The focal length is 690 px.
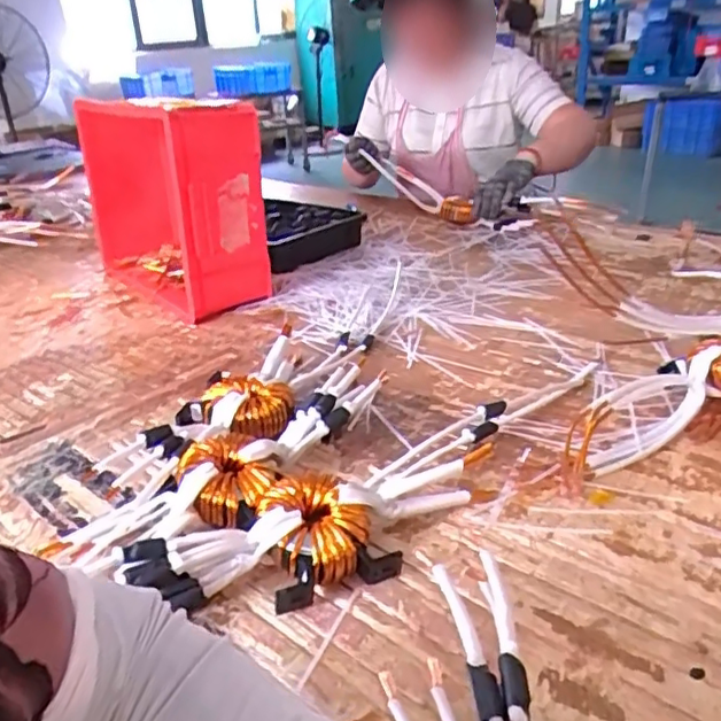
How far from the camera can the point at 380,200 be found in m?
1.66

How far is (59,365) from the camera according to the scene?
35.78 inches

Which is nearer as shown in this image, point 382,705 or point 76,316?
point 382,705

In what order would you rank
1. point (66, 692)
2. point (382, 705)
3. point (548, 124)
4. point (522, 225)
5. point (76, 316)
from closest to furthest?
point (66, 692) → point (382, 705) → point (76, 316) → point (522, 225) → point (548, 124)

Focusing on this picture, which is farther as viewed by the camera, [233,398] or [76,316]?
[76,316]

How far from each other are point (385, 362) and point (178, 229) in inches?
24.20

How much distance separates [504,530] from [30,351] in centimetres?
71.1

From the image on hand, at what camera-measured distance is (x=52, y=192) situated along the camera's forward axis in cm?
154.7

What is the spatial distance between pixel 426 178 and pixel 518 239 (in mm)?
327

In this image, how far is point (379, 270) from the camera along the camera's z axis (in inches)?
44.42

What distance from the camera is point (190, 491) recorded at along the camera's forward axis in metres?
0.58

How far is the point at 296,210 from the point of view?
1.32m

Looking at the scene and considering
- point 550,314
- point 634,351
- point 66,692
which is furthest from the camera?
point 550,314

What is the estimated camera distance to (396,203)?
1.57m

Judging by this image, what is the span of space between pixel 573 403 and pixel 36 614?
58.4 cm

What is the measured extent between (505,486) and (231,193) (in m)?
0.59

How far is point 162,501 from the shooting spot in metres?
0.58

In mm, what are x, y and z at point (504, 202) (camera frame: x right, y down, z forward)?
(272, -298, 1299)

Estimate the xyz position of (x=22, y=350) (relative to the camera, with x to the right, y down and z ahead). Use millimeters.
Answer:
(-471, -14, 959)

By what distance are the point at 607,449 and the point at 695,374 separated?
0.13 m

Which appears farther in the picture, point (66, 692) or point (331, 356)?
point (331, 356)

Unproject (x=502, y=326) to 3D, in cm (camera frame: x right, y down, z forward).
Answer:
(19.2, -4.6, 93.4)

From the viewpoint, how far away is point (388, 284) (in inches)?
41.53
